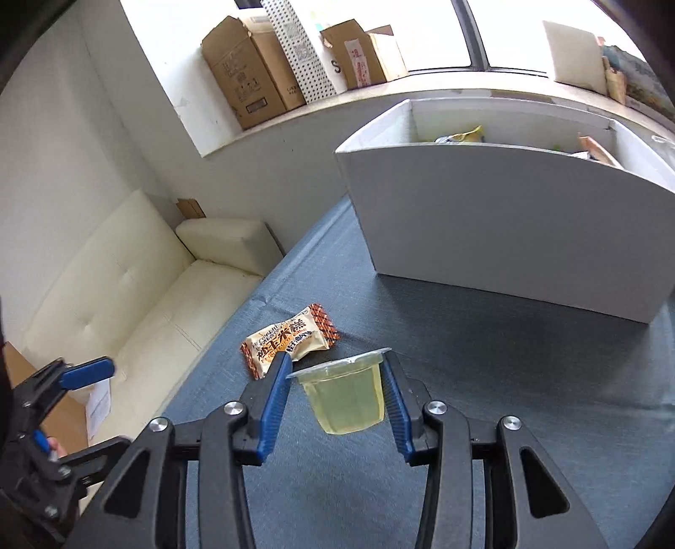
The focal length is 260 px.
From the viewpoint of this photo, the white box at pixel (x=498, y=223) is 5.3 inches away.
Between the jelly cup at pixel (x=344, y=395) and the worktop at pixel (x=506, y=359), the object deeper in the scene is the worktop.
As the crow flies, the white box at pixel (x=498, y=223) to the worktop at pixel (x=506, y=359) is 3.5 inches.
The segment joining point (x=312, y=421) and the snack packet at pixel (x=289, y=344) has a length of 2.4 inches.
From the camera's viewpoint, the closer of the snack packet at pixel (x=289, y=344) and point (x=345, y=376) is point (x=345, y=376).
